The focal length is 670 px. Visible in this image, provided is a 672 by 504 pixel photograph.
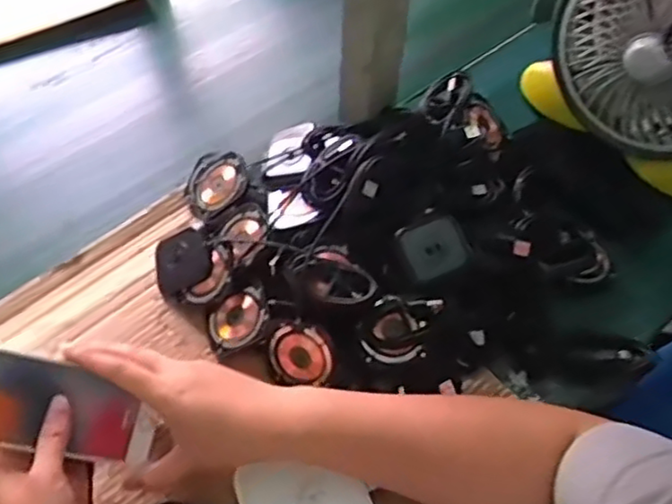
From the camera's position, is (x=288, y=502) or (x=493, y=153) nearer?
(x=288, y=502)

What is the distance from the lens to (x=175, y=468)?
0.46 metres

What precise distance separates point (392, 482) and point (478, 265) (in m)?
0.19

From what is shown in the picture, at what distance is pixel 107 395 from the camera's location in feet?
1.55

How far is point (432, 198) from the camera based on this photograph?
58.7cm

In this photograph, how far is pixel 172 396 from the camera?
0.45m

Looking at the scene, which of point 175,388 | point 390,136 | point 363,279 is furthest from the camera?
point 390,136

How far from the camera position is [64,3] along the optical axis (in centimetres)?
85.2

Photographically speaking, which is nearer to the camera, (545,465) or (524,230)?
(545,465)

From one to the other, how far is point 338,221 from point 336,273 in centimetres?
4.5

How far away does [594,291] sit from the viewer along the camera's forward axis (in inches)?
24.48

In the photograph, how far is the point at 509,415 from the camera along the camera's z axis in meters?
0.49

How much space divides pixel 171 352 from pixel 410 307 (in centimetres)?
20.6

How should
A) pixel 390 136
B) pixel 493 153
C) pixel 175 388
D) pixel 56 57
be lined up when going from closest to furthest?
pixel 175 388, pixel 390 136, pixel 493 153, pixel 56 57

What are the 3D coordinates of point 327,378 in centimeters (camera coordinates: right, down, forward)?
(-0.7, 10.2, 54.0)

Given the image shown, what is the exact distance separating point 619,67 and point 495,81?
0.16 meters

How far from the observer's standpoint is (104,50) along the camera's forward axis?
0.80 m

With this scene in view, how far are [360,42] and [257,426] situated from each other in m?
0.32

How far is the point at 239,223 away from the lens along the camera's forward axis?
606mm

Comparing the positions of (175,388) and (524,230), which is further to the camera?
(524,230)

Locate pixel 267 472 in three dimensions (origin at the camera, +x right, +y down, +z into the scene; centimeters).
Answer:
(-4.9, 15.9, 48.1)

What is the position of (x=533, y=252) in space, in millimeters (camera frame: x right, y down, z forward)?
(170, 0, 584)

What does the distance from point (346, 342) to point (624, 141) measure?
378 mm
